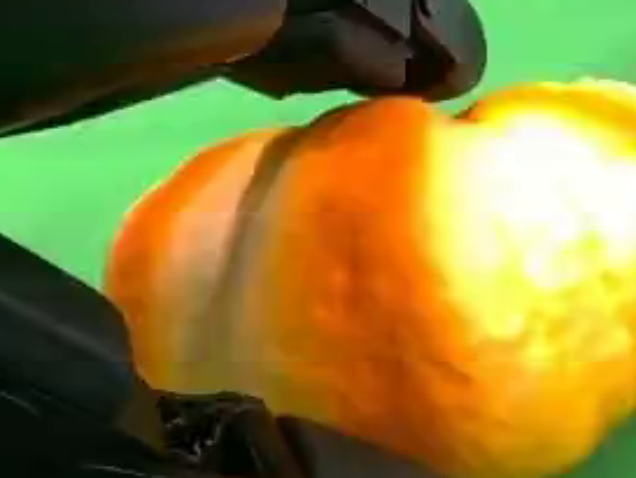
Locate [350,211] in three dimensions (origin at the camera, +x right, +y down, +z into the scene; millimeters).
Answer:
(4, -3, 118)

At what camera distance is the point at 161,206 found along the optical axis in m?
0.141

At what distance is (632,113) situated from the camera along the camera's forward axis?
14.0cm

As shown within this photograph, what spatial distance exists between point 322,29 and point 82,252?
13.1 centimetres

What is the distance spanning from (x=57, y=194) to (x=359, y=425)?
17.5 centimetres

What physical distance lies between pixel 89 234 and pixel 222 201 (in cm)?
11.5

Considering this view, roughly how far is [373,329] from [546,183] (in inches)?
1.30

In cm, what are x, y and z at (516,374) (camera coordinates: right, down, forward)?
(2.4, 1.7, 11.1)

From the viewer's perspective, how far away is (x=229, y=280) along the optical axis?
0.412 ft

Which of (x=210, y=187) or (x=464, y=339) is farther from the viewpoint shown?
(x=210, y=187)

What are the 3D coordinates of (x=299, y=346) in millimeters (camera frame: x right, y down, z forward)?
(-2, 14, 118)

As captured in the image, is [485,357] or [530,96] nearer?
[485,357]

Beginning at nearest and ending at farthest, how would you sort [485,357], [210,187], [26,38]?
[26,38]
[485,357]
[210,187]

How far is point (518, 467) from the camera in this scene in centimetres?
11.3

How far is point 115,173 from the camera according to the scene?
0.269 meters

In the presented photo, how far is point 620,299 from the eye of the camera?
12.2 centimetres

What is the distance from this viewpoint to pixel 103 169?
0.899 ft

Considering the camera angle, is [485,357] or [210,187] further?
[210,187]

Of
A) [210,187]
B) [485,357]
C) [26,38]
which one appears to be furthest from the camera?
[210,187]

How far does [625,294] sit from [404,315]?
32 millimetres

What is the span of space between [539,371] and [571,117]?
4.4 cm

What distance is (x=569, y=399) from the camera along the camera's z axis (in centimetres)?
11.5

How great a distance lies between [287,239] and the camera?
0.121 m
